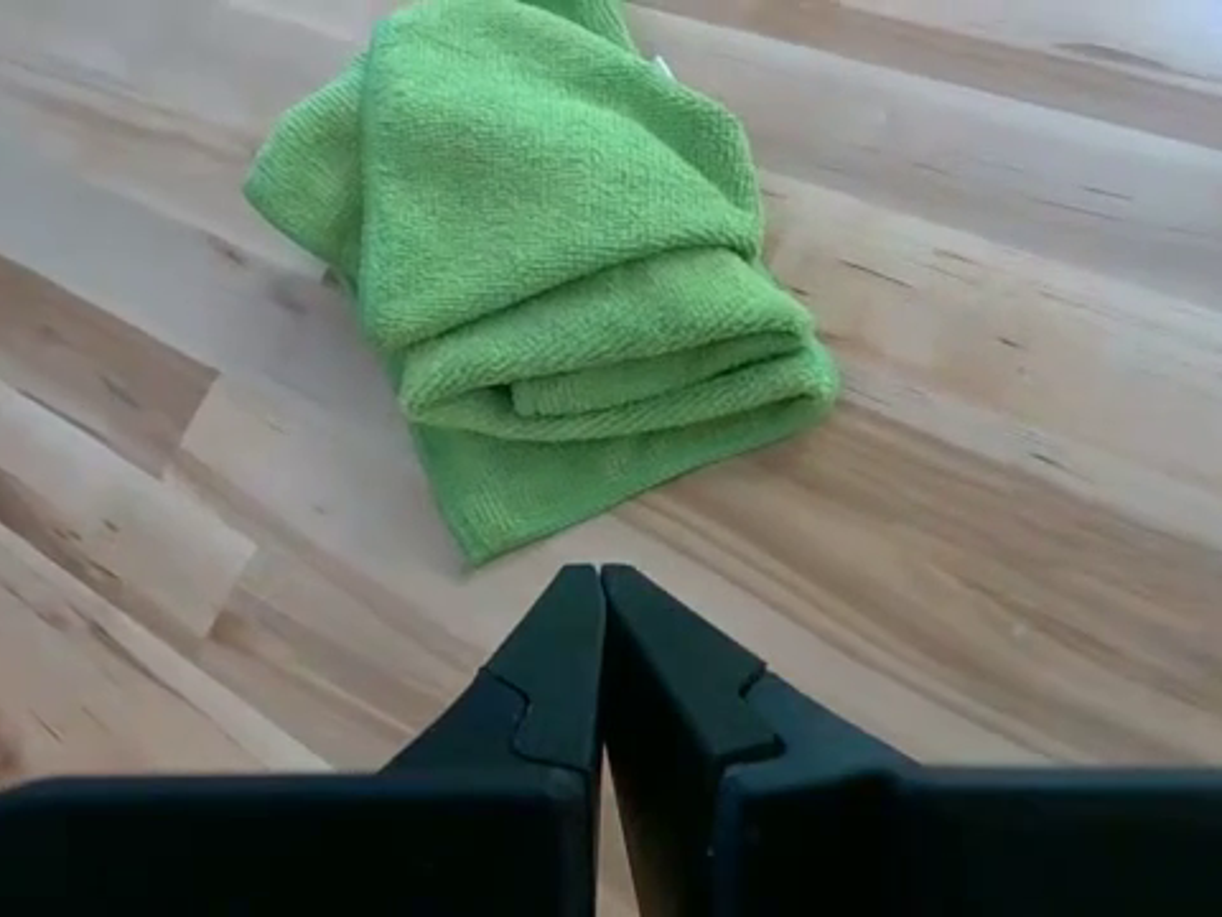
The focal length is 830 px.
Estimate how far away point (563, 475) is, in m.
0.243
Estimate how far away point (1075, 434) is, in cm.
21.5
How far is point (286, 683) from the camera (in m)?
0.259
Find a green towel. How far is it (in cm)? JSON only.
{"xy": [505, 174], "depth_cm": 22.2}
